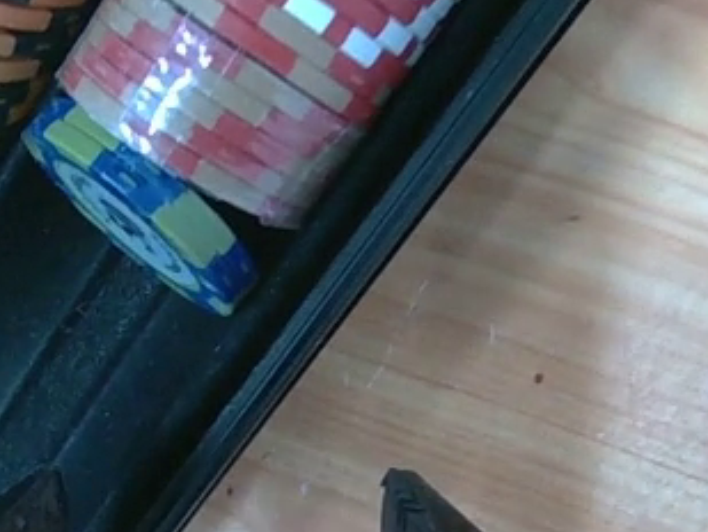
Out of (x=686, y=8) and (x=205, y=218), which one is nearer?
(x=205, y=218)

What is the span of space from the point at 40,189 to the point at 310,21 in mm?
67

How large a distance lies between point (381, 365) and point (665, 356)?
46 millimetres

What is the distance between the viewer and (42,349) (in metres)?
0.175

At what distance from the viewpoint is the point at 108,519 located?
6.42 inches

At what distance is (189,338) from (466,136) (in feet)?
0.197

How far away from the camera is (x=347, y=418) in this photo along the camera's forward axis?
0.173 meters

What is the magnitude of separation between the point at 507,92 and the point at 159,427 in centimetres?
8.0

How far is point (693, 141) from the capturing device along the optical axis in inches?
6.29

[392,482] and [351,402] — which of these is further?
[351,402]

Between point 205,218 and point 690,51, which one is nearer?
point 205,218

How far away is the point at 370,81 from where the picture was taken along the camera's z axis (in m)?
0.132

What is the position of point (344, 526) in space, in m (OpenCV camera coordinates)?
(-0.002, 0.047, 0.175)

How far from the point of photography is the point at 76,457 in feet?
0.574

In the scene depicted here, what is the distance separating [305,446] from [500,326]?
0.040 m

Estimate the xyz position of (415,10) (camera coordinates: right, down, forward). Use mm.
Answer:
(7, -32, 129)

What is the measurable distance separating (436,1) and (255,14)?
0.077 ft

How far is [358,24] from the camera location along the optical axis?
0.414ft

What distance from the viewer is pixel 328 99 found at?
0.427 feet

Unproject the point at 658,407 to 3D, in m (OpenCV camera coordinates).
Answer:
(0.049, 0.023, 0.164)

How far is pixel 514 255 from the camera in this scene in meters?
0.166
